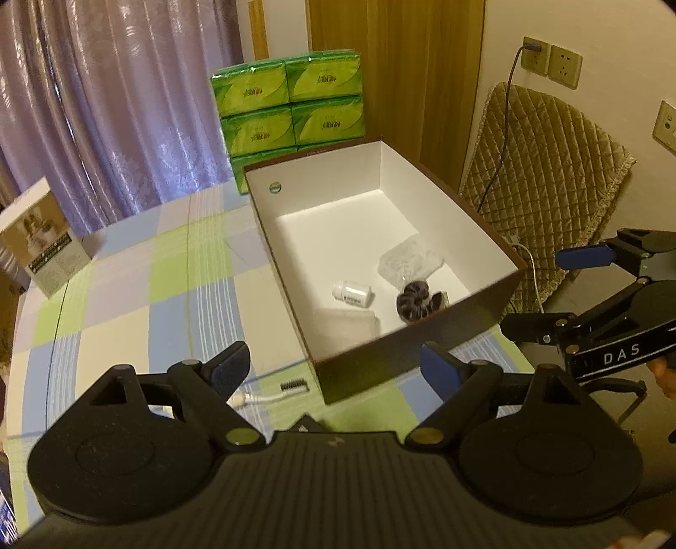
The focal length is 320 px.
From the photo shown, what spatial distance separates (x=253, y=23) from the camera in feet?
2.369

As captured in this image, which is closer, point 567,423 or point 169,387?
point 567,423

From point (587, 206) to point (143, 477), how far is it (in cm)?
77.8

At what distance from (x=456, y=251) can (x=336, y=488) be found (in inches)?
16.60

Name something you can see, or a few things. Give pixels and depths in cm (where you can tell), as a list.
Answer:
- dark scrunchie (416, 302): 38.3 cm
- pale flat packet (347, 327): 39.4 cm
- quilted chair (545, 169): 60.4 cm
- small white bottle (353, 292): 40.5 cm
- small printed carton (42, 241)
- clear plastic bag (408, 260)

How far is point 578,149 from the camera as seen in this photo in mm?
502

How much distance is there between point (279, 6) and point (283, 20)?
0.045 metres

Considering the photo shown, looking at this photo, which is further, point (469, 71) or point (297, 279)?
point (469, 71)

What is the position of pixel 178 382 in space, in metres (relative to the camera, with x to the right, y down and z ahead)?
(-0.047, 0.033, 0.081)

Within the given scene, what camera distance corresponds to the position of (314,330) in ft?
1.293

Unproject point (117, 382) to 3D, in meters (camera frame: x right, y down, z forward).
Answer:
(-0.067, 0.034, 0.075)

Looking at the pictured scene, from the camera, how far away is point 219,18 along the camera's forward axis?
91.4 cm

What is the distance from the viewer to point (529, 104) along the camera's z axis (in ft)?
1.909

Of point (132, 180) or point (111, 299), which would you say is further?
point (132, 180)

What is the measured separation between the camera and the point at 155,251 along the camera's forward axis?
512mm

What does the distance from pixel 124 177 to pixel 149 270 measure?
3.454 ft

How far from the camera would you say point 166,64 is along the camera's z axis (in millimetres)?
969

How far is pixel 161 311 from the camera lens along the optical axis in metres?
0.425
